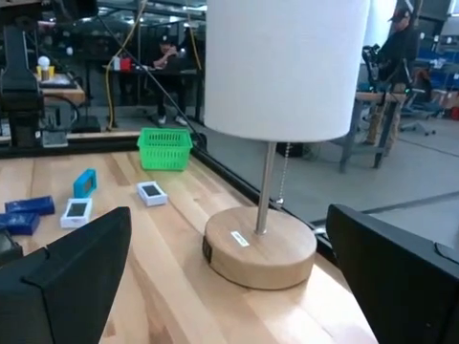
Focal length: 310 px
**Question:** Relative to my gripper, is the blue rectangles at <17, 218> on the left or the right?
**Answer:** left

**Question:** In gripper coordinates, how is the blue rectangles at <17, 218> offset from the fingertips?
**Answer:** left 26.1 cm / down 14.6 cm / forward 26.5 cm

